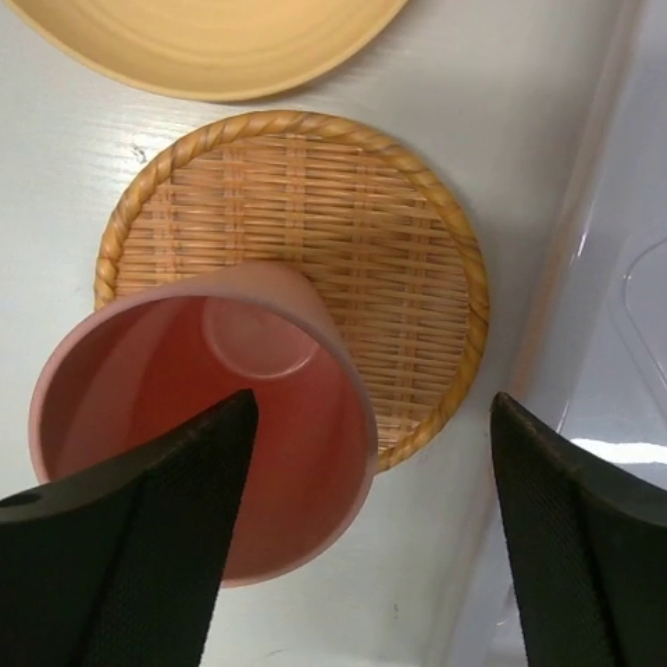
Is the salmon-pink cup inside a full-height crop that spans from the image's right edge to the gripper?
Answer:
No.
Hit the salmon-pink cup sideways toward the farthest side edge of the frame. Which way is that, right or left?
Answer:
Right.
